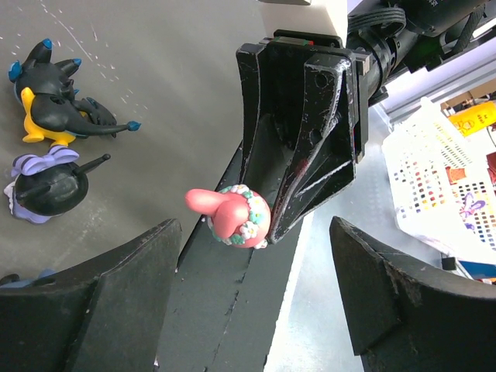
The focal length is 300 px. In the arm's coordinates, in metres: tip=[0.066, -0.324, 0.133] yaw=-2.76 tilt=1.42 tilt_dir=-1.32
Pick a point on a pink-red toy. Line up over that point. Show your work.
Pink-red toy: pixel (236, 212)
Spot straight below the gripper: (152, 268)
Offset right in the image: about 0.009 m
Offset up in the image: about 0.018 m
Image right, in the arm's axes = (cos(yaw), sin(yaw)) = (cos(-2.76), sin(-2.76)) = (-0.928, -0.372)
Image up, in the arm's axes = (-sin(yaw), cos(yaw)) = (0.372, -0.928)
Move = offset right * image right + offset up * image up = 0.009 * (-0.928, -0.372) + 0.018 * (0.372, -0.928) = (-0.002, -0.020) m
Goal = tip + move = (0.066, -0.324) + (-0.002, -0.020) = (0.064, -0.344) m
Length of the move = sqrt((-0.002)^2 + (-0.020)^2) = 0.02010 m
Already lined up (within 0.02 m)? 0.02010 >= 0.02, so no
